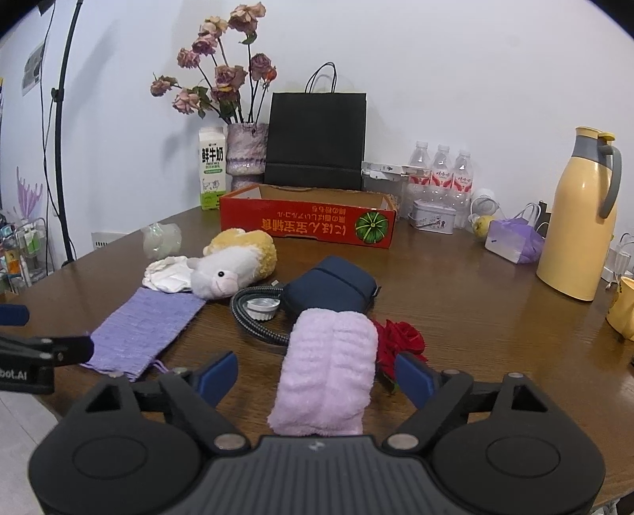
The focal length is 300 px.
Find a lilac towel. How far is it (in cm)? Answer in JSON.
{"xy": [327, 380], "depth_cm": 15.5}
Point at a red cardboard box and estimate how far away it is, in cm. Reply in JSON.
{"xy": [324, 215], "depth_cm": 50.9}
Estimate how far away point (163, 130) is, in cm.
85.1
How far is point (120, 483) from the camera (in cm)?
3.6
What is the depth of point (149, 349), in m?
0.22
